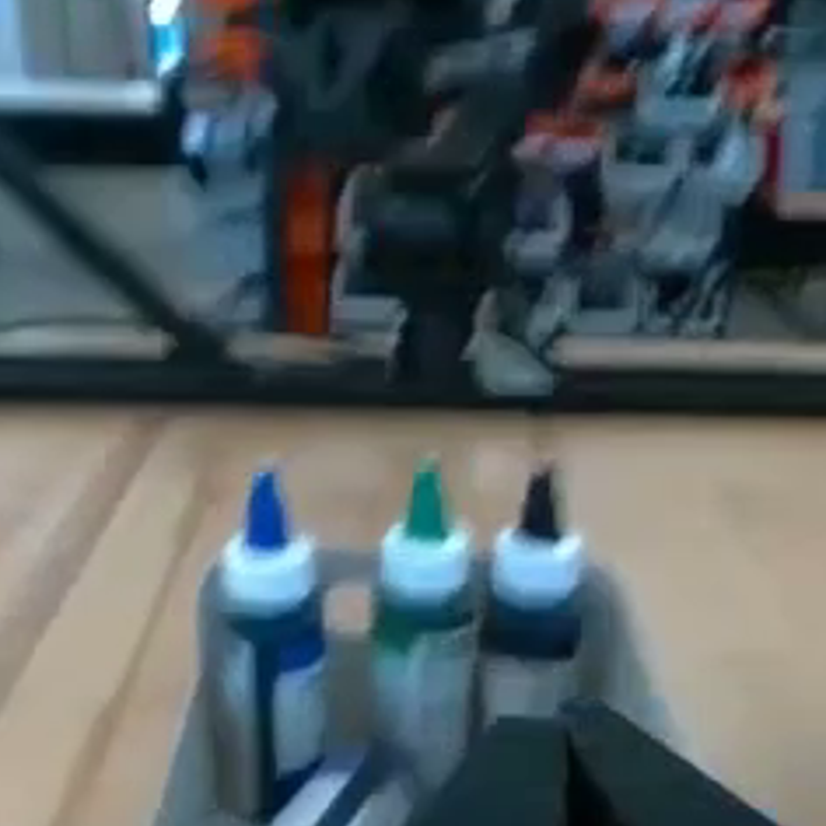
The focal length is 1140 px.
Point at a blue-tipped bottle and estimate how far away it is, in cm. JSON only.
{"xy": [267, 572], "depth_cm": 32.0}
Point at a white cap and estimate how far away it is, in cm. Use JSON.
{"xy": [537, 565], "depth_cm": 34.5}
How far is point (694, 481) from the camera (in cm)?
66.9
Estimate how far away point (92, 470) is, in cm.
65.5
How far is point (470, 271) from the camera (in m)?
0.728
